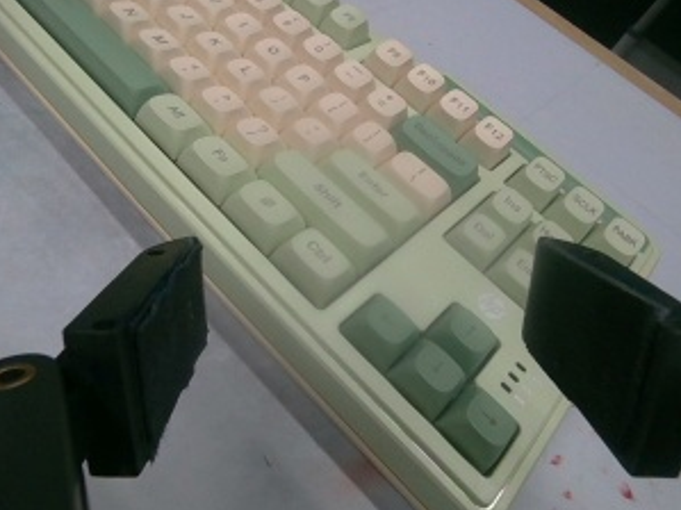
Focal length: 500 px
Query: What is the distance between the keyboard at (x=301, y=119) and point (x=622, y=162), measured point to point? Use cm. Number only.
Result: 22.9
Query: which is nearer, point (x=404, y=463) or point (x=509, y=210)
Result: point (x=404, y=463)
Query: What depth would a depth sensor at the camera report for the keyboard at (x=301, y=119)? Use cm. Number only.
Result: 18.3
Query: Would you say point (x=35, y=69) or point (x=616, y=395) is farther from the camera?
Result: point (x=35, y=69)
